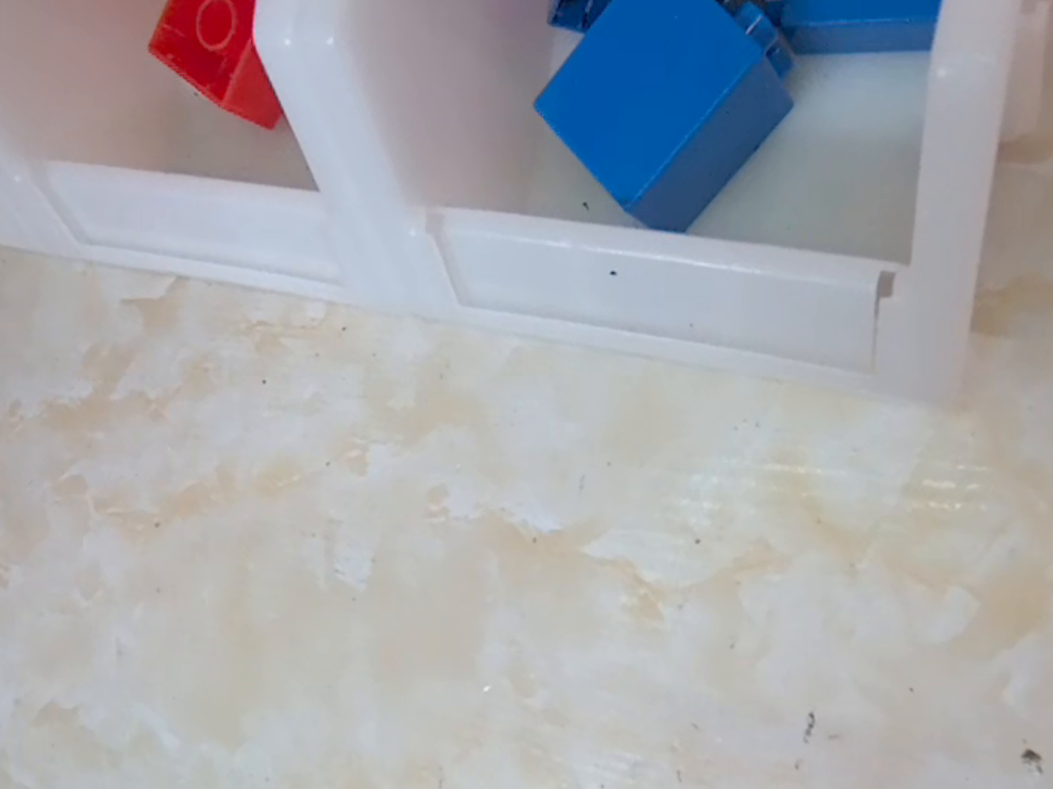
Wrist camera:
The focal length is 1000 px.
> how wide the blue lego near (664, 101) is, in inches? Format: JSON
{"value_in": 1.6}
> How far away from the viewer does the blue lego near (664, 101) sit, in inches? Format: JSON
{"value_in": 7.8}
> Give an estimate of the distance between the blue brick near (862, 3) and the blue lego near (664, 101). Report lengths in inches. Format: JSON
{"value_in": 1.7}
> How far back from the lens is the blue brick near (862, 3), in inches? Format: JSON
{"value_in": 7.8}
